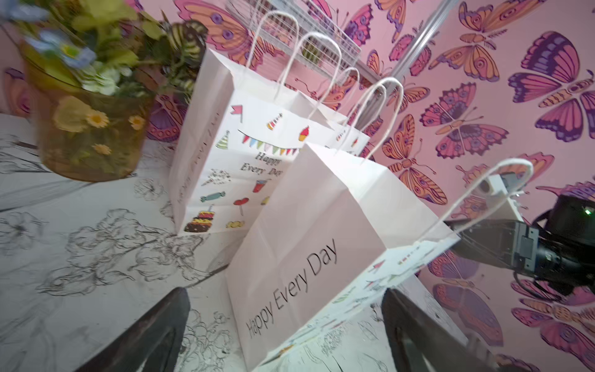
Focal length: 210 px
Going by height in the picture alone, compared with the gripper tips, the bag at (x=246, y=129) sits higher.
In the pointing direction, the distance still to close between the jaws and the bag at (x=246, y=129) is 0.220 meters.
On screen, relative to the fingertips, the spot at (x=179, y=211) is higher.
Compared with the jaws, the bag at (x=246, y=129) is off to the left.
